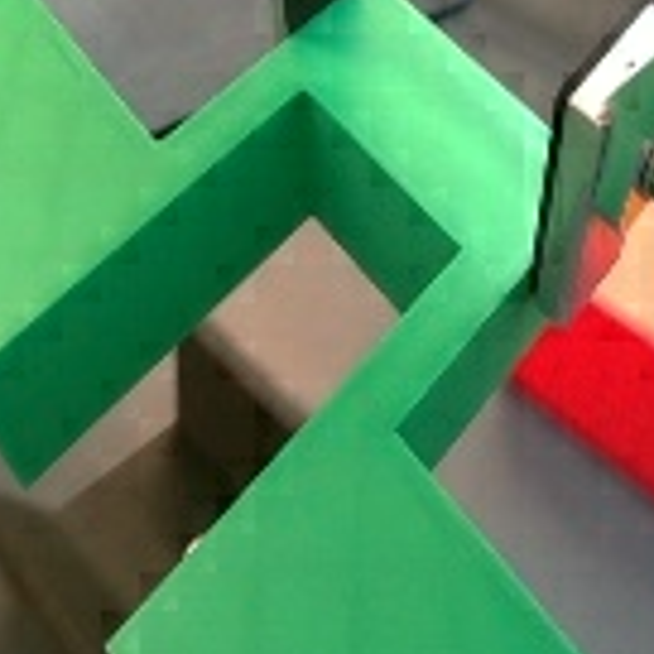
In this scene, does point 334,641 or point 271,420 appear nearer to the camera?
point 334,641

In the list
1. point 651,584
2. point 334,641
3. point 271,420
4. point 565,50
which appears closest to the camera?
point 334,641

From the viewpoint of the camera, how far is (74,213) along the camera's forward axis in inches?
5.57

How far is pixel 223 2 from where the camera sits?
469 mm

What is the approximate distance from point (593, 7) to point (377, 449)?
0.53 m

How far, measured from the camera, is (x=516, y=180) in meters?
0.14

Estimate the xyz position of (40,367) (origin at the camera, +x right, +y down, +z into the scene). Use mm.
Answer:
(-51, 5, 139)

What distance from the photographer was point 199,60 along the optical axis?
452 millimetres

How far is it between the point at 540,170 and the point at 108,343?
8.7cm

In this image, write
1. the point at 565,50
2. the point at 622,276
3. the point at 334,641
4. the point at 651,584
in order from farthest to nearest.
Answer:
the point at 565,50 > the point at 622,276 > the point at 651,584 > the point at 334,641

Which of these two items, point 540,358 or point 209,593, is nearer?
point 209,593

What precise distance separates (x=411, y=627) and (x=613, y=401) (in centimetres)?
22.2

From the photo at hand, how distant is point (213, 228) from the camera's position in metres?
0.15

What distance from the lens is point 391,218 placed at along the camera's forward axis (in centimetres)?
14.7

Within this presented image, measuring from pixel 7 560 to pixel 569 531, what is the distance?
198mm

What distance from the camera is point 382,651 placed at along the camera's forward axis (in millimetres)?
105

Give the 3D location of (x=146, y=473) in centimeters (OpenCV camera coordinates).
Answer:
(-6.4, 4.0, 27.8)

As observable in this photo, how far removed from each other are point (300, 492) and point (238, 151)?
5.6 centimetres

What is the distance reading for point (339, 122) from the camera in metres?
0.15

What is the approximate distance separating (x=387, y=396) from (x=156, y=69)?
35.0 cm

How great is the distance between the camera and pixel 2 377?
0.443 ft

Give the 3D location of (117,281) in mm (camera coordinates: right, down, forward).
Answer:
(-38, -6, 142)

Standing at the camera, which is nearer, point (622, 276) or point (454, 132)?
point (454, 132)
